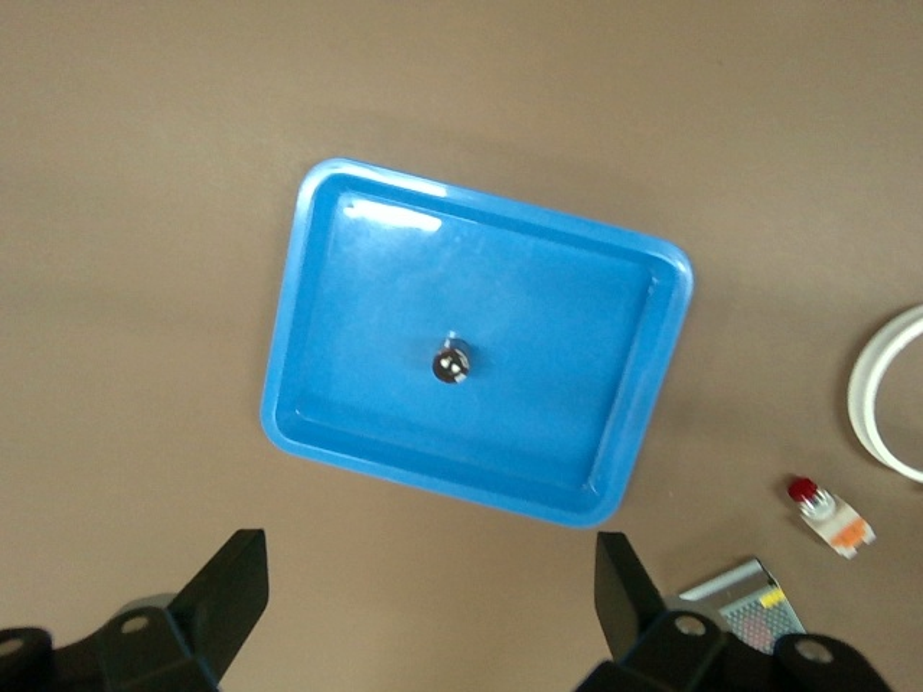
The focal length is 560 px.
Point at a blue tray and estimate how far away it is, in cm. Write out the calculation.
Position in the image: (563, 309)
Edges: (280, 296), (656, 392)
Size in the image = √((656 - 280)² + (392 - 296)²) = 388 px
Physical size ≈ 33.6 cm
Depth = focal length × physical size / size in the image = 560 × 33.6 / 388 = 48.5 cm
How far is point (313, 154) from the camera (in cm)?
48.0
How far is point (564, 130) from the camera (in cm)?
46.8
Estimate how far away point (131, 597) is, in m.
0.58
